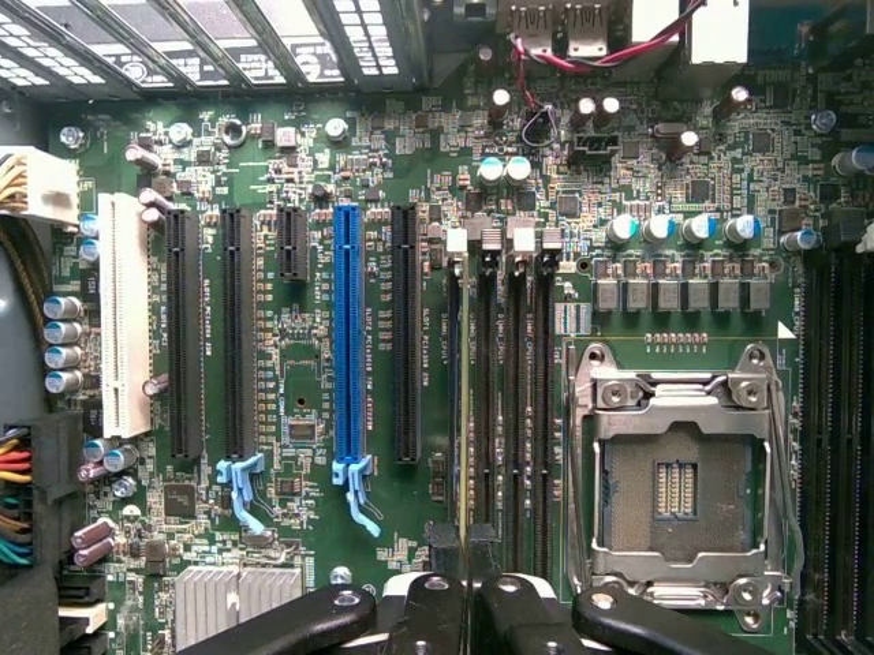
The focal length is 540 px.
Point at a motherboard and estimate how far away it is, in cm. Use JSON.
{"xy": [402, 326], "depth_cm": 19.3}
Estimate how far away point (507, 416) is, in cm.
19.6
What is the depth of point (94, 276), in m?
0.203
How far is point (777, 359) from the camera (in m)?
0.192
